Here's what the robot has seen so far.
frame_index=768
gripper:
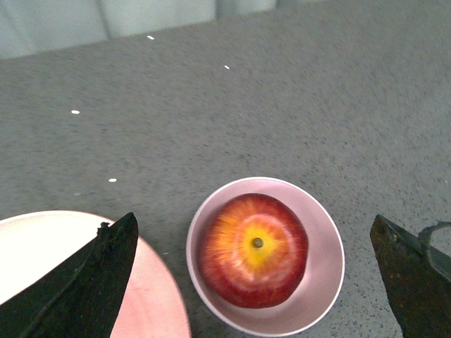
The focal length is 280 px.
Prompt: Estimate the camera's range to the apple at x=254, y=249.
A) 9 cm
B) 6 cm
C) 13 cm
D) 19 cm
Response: D

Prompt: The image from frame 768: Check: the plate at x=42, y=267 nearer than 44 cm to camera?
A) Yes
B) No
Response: A

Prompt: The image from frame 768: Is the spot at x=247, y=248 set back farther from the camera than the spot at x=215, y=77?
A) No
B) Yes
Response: A

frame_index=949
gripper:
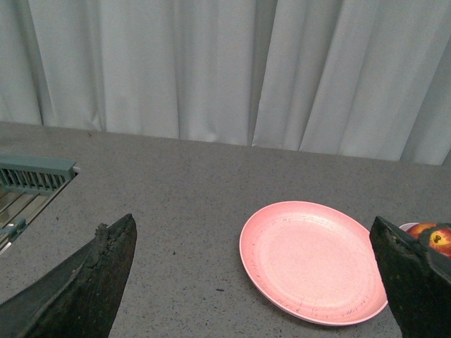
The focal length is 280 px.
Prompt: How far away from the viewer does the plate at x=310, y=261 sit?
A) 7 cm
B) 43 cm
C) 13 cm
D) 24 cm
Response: B

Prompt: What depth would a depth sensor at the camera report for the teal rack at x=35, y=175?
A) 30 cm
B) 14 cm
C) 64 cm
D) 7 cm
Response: C

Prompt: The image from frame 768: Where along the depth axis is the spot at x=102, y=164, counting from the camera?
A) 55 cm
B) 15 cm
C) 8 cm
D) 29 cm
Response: D

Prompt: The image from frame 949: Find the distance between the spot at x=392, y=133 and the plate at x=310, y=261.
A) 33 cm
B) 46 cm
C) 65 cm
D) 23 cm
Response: B

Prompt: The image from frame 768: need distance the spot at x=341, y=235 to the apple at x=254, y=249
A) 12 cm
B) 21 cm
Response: A

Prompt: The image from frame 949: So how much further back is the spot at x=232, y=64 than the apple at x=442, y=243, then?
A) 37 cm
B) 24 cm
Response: B

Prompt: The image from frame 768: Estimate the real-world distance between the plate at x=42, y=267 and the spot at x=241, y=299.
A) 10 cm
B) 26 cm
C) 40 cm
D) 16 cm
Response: D

